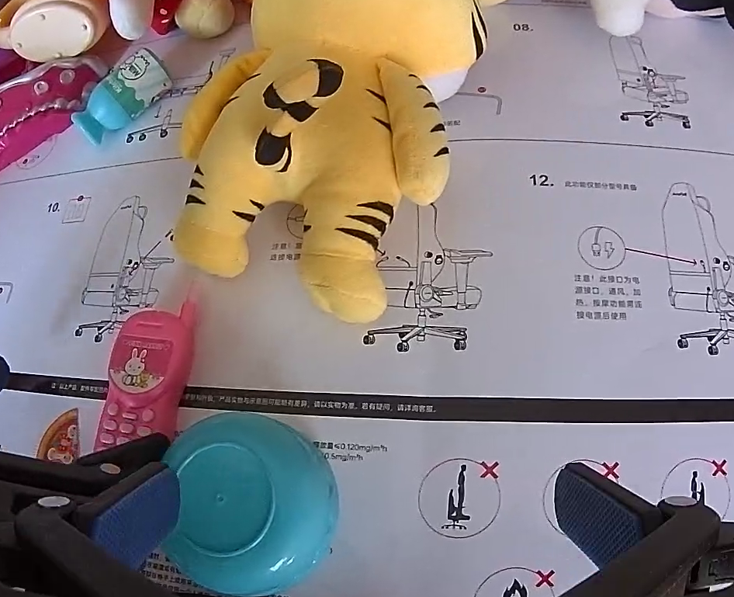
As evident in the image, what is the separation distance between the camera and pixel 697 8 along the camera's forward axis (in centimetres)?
24.6

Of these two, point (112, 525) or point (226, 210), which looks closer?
point (112, 525)

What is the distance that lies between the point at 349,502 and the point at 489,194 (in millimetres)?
145

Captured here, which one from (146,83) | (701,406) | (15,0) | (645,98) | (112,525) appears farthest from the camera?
(15,0)

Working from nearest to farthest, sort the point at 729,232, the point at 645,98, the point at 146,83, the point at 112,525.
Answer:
1. the point at 112,525
2. the point at 729,232
3. the point at 645,98
4. the point at 146,83

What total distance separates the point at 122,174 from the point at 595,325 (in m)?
0.26

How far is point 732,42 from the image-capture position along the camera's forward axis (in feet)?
0.90

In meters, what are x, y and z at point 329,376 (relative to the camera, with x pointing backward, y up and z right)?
(-0.233, -0.032, -0.015)

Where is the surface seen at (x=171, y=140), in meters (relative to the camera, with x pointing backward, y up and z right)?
(-0.304, 0.089, -0.109)

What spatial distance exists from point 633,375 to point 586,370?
20mm

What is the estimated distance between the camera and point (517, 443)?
20.9 cm

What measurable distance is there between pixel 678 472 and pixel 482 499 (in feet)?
0.26

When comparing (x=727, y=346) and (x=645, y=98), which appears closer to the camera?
(x=727, y=346)

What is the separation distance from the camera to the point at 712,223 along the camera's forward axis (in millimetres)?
231

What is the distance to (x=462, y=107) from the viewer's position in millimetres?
278

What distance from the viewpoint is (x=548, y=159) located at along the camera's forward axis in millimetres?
257

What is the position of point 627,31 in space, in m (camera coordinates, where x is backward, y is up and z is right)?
(-0.254, 0.138, 0.132)

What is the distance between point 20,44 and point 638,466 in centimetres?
41.6

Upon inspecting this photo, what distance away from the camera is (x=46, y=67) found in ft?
1.03

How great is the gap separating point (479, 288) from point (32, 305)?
0.23m

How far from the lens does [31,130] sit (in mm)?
314

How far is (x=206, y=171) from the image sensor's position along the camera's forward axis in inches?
9.01

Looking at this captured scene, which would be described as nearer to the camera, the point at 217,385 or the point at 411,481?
the point at 411,481
